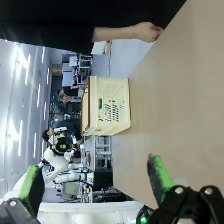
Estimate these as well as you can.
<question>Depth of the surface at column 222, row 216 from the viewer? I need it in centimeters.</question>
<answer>7.5cm</answer>
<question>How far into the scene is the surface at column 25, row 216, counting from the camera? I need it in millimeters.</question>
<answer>84mm</answer>
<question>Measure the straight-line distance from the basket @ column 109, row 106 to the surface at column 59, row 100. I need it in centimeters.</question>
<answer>397.1cm</answer>
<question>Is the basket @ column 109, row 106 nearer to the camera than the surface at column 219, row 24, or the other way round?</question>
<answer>The surface at column 219, row 24</answer>
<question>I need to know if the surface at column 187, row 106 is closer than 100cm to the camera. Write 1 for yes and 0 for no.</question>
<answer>1</answer>
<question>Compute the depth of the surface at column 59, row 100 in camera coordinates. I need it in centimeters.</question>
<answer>462.0cm</answer>
